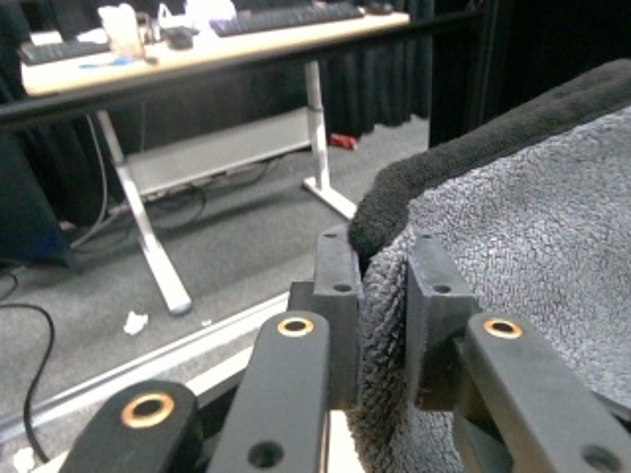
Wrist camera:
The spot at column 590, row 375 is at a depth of 0.124m.
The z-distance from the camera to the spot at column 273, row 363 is 0.061m.
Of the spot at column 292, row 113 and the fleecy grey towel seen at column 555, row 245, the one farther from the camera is the spot at column 292, row 113.
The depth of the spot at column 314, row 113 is 1.627m.
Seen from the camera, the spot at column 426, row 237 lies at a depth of 0.099m.
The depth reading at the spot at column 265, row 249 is 1.572m.
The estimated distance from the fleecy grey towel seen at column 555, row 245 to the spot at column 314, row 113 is 1.582m.
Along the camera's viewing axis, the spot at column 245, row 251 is 1.568m out.
